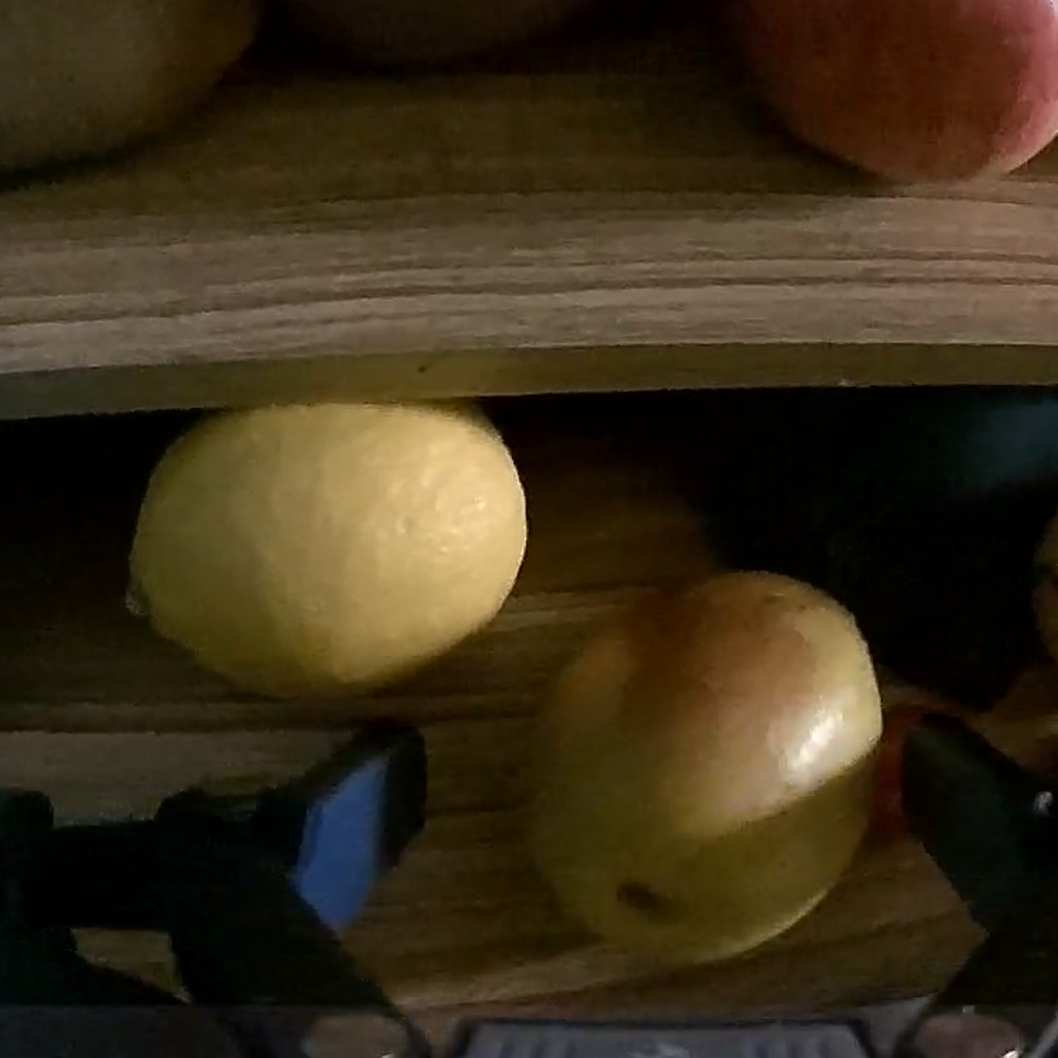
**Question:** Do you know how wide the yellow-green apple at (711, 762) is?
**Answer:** It measures about 5.5 centimetres.

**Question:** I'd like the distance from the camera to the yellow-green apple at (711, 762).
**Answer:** It's 13.0 centimetres away.

